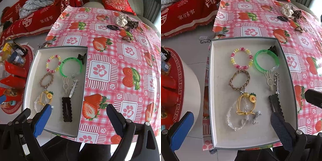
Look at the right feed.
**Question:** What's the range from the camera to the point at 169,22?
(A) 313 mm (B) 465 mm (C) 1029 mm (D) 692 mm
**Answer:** D

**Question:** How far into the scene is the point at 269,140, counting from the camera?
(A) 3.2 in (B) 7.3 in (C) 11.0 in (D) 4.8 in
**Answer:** B

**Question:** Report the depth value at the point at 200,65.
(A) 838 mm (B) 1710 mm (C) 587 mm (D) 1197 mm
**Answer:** A

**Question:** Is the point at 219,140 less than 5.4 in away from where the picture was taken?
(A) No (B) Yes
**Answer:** A

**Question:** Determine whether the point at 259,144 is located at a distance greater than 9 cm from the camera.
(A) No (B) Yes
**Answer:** B

